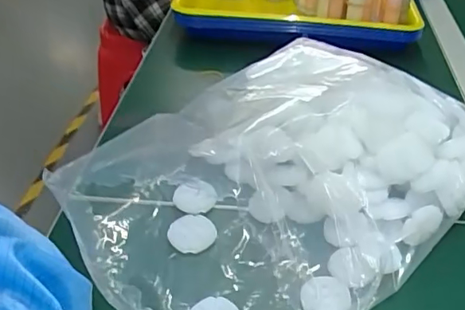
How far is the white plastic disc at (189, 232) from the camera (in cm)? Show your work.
Opposite edges: (166, 234), (217, 234)
Actual span ≈ 4.1 cm
Span in the image = 217 - 166 = 51 px
Focal length ≈ 520 px
Depth = focal length · actual span / span in the image = 520 · 4.1 / 51 = 41.8 cm
